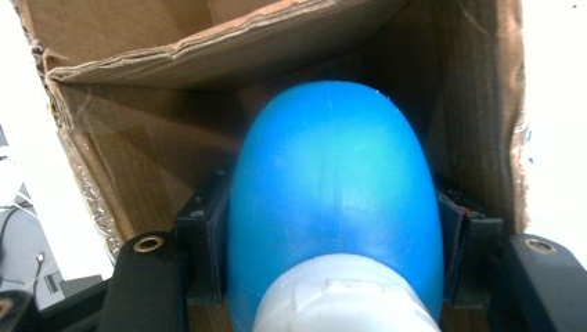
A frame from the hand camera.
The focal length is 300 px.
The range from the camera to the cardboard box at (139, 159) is 9cm.
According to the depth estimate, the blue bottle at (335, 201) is 7cm from the camera.
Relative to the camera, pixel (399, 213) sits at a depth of 7cm.
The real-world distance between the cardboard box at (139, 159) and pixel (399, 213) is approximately 7cm.
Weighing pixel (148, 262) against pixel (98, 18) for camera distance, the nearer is pixel (148, 262).
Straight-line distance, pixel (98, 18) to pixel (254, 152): 6cm.
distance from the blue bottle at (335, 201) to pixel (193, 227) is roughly 3cm
